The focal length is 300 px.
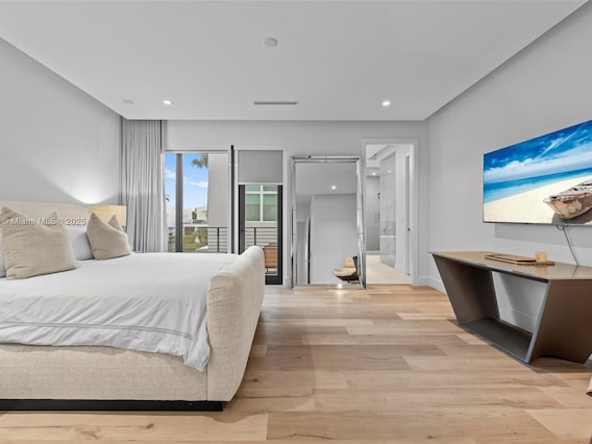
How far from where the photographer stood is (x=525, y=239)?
2801 mm

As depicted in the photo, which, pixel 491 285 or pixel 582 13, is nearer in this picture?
pixel 582 13

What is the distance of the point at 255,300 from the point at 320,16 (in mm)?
2197

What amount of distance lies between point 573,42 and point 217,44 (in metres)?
2.79

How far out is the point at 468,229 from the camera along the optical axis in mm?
3724

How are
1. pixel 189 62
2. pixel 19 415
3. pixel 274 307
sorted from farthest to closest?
pixel 274 307 > pixel 189 62 > pixel 19 415

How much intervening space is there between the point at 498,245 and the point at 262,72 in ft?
9.91

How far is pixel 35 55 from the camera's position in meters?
2.63

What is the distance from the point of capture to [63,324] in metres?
1.49

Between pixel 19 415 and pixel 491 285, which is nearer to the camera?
pixel 19 415

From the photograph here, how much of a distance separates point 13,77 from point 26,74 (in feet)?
0.57

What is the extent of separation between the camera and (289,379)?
6.21ft

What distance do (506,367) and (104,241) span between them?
3.39 m

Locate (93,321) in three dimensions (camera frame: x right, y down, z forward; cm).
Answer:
(-105, 51, 150)

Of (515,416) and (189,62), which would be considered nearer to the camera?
(515,416)

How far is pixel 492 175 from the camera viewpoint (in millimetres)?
3043

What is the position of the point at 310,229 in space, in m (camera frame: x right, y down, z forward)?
(0.22, 0.13, 4.71)

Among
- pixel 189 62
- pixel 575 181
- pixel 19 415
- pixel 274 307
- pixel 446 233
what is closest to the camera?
pixel 19 415

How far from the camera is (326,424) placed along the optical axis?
1.49 metres

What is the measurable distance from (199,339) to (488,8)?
2.87m

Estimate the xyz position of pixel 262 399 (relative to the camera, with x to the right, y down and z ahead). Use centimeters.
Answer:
(-19, 101, 168)

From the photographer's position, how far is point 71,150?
11.3 ft

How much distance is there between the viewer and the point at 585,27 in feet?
7.39
